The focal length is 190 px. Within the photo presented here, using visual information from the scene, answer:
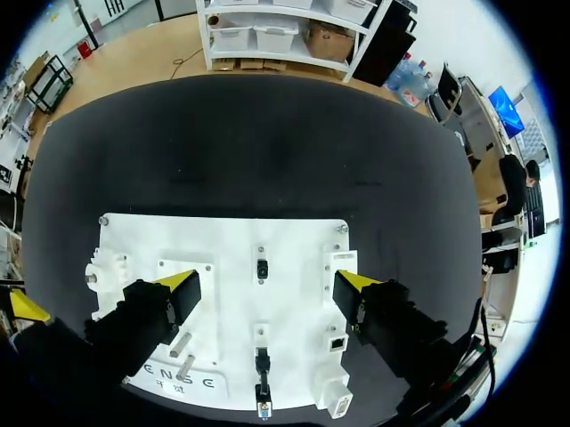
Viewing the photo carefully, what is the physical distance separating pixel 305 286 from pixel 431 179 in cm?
27.9

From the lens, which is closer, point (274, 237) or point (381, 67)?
point (274, 237)

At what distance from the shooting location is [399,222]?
0.210m

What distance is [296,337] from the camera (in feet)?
0.533

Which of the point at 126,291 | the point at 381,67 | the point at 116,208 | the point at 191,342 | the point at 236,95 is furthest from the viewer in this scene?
the point at 381,67

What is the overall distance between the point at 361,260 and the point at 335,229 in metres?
0.050

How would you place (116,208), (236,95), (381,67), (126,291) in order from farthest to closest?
1. (381,67)
2. (236,95)
3. (116,208)
4. (126,291)

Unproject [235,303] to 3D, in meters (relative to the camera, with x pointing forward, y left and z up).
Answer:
(0.164, 0.038, -0.094)

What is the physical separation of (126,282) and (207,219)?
4.89 inches

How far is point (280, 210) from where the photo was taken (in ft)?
0.635

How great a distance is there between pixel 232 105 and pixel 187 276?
0.213 meters

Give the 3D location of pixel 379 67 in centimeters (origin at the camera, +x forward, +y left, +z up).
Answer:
(100.9, -84.2, 113.0)

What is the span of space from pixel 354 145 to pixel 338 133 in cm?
2.6

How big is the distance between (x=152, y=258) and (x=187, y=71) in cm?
151.1

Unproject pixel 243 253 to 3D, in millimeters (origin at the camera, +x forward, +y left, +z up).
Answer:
(177, 30, -44)

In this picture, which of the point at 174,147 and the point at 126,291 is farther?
the point at 174,147

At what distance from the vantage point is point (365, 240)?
0.198 m

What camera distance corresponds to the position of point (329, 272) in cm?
16.5

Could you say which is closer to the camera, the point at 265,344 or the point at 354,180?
the point at 265,344

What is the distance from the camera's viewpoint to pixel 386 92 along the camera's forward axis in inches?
47.70

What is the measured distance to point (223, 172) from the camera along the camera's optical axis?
0.195 m

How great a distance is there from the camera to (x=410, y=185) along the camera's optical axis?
0.741ft

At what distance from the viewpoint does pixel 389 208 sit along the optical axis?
21.2 cm
